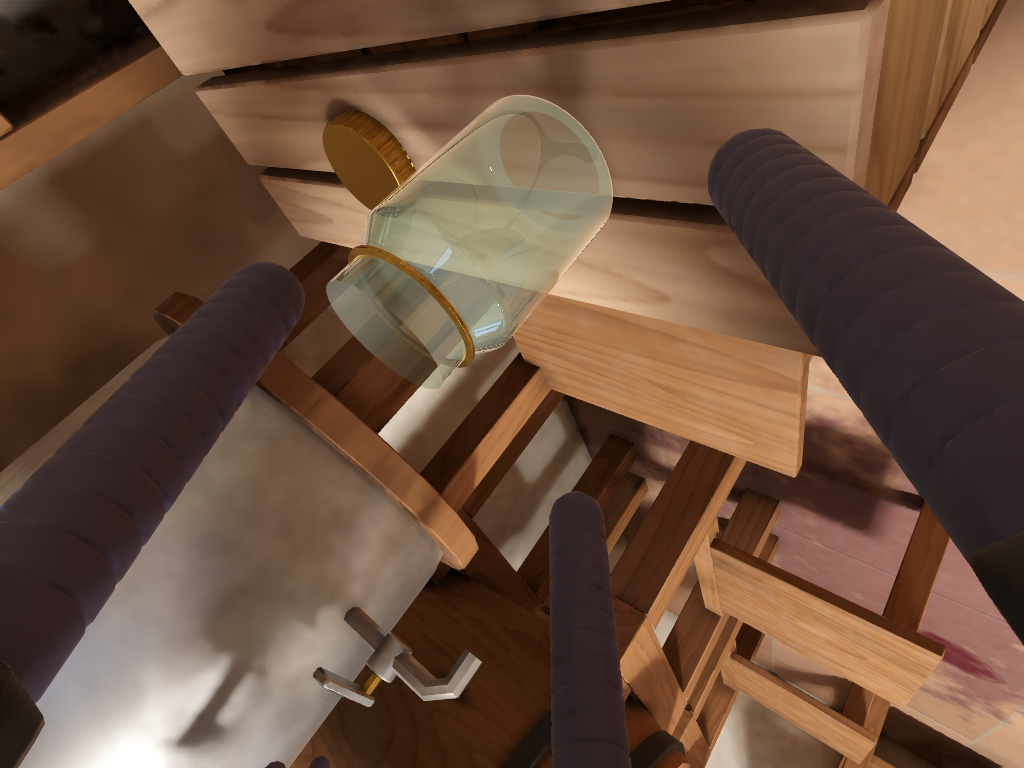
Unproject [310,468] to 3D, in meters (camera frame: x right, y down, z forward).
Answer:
(-0.174, 0.073, 0.472)

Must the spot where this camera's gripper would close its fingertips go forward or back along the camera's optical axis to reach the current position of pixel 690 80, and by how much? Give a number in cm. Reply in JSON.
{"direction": "forward", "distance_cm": 4.2}

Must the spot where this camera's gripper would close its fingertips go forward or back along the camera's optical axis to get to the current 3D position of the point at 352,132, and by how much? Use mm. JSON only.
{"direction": "forward", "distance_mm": 159}

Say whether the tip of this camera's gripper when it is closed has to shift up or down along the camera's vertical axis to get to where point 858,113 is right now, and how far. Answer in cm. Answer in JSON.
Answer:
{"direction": "up", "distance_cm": 6.9}

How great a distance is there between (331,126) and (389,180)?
0.043m

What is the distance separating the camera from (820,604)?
0.847 metres

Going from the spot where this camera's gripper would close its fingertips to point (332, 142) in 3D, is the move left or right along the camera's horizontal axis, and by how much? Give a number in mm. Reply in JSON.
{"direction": "left", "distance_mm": 108}

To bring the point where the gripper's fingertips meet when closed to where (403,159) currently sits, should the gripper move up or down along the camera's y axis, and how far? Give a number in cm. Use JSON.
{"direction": "up", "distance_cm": 11.6}

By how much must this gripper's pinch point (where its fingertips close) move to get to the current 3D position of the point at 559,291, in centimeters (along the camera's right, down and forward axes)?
(2.4, -4.3, 18.1)

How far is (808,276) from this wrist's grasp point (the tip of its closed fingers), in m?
0.081

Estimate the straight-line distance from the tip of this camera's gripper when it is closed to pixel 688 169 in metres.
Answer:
0.117

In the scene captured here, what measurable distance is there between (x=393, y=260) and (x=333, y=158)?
7.29 inches

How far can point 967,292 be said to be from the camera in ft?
0.165

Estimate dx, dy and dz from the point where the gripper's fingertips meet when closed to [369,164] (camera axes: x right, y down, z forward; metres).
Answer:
(-0.085, -0.114, 0.173)

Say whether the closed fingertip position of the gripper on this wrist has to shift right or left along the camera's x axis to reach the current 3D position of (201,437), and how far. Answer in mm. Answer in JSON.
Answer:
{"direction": "left", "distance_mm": 55}

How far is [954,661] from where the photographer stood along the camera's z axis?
1.392 m

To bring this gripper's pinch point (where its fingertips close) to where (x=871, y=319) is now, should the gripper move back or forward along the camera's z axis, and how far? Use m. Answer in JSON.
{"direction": "back", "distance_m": 0.086}

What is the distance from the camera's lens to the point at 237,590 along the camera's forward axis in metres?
0.438

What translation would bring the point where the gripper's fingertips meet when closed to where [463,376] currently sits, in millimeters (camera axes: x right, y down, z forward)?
(-115, -6, 1117)

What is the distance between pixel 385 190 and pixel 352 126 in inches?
1.51
